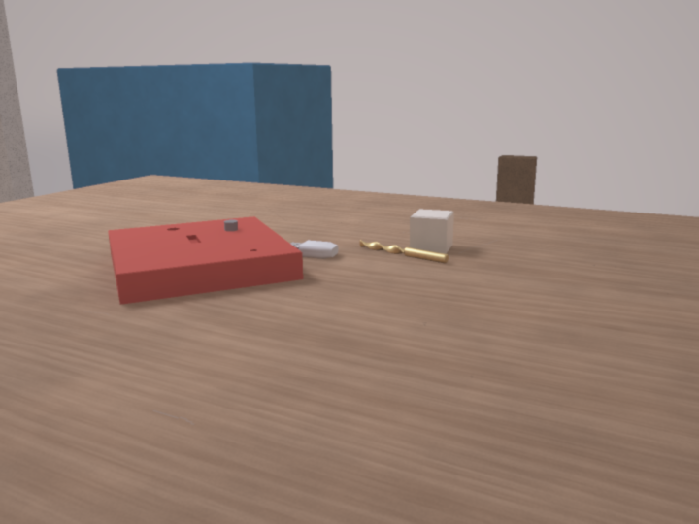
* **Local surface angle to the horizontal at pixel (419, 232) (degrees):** 90
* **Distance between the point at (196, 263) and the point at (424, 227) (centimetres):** 17
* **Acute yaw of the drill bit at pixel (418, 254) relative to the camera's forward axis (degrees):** 52
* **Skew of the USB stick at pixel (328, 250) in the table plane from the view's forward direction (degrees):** 69
